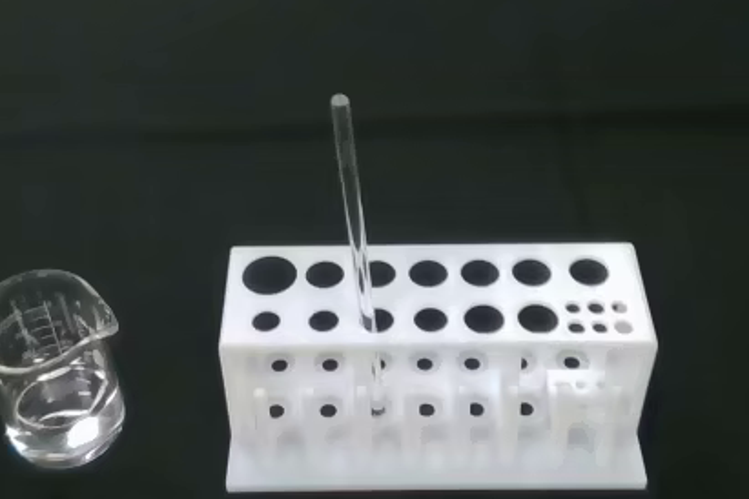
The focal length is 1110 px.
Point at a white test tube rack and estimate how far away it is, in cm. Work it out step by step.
Pixel: (438, 366)
Opposite edges: (217, 348), (656, 343)
Span in the image = √((656 − 217)² + (348 − 343)²) = 439 px
Actual span ≈ 22.7 cm
Distance from the camera = focal length × actual span ÷ span in the image = 1110 × 22.7 ÷ 439 = 57.4 cm
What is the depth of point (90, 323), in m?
0.606
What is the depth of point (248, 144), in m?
0.820
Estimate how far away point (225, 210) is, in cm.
77.0
